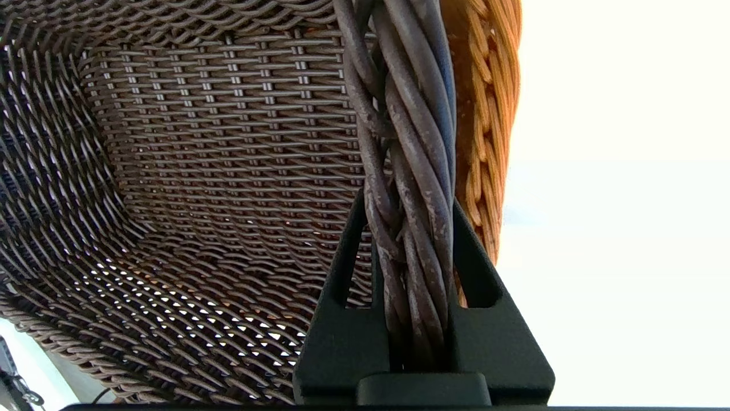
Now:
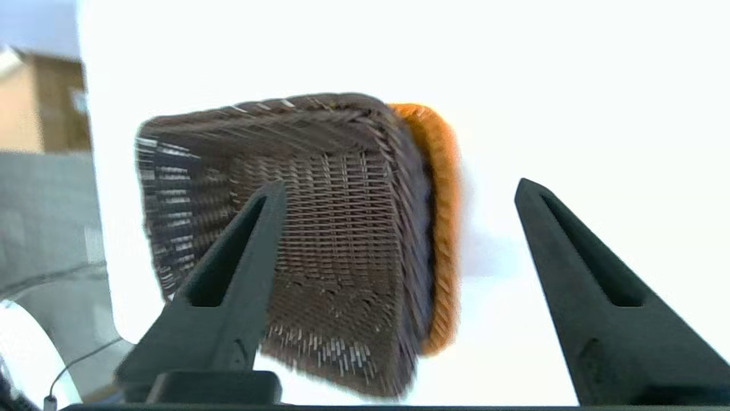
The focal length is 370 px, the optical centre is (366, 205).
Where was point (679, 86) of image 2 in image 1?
out of view
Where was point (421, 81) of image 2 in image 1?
out of view
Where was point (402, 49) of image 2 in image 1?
out of view
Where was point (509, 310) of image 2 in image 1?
[526, 236]
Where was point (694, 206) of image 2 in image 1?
out of view
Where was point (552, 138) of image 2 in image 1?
out of view
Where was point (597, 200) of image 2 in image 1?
[676, 90]
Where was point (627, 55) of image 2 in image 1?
out of view
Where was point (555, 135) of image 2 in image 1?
out of view
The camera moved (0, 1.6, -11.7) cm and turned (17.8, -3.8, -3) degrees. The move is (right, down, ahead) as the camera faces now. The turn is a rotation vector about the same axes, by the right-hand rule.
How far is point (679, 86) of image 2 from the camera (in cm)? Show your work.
Same point in image 1: out of view, so can't triangulate
Estimated depth: about 31.8 cm
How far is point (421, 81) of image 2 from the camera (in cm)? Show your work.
Same point in image 1: out of view, so can't triangulate
Estimated depth: about 44.3 cm
